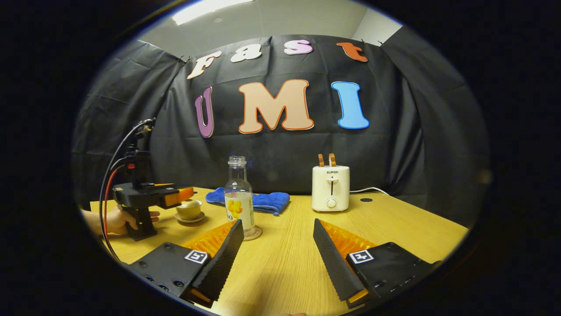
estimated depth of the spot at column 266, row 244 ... 23.0 cm.
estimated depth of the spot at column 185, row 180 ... 70.2 cm.
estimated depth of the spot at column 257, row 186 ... 66.8 cm.
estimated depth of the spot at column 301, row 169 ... 61.0 cm.
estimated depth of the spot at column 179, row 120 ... 58.1 cm.
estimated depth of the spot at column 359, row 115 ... 48.6 cm.
